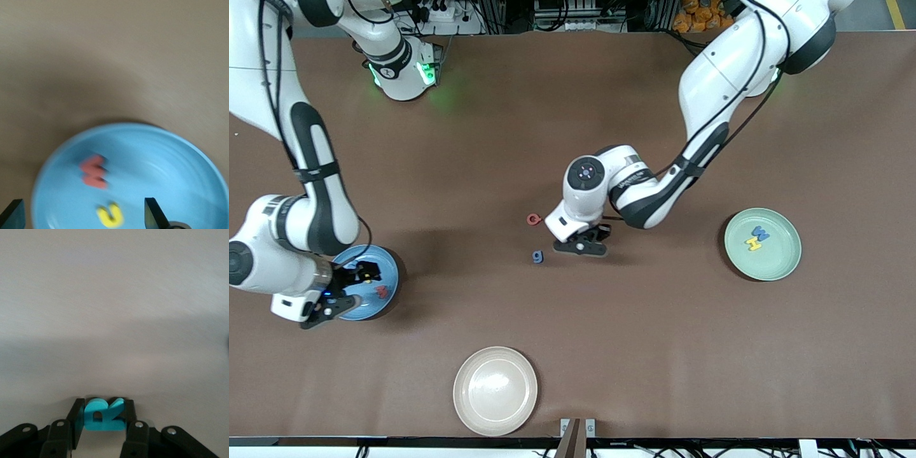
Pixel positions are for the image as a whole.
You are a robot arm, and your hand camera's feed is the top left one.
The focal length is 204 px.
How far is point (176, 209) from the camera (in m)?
0.22
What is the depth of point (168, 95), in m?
0.20
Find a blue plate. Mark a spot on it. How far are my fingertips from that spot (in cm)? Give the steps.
Where the fingertips would meet: at (84, 200), depth ~ 16.4 cm
Blue plate: at (181, 174), depth ~ 20.8 cm
Forward = object depth - fingertip depth = 20.8 - 16.4 = 4.4 cm
Right of the fingertips ~ 9.6 cm
Down from the fingertips ~ -1.1 cm
Straight-line distance = sqrt(forward**2 + right**2 + down**2) = sqrt(4.4**2 + 9.6**2 + (-1.1)**2) = 10.6 cm
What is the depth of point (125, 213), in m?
0.22
